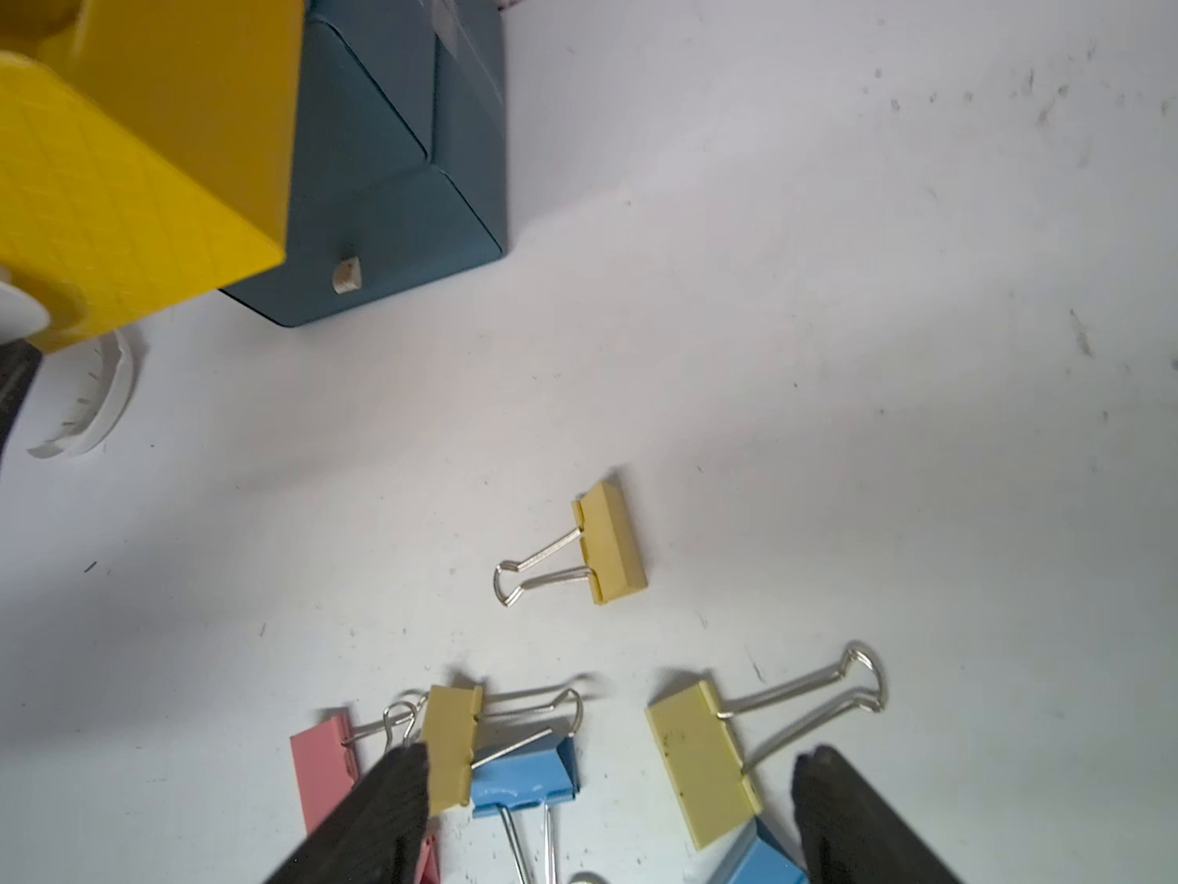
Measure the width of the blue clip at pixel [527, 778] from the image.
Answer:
1.1 in
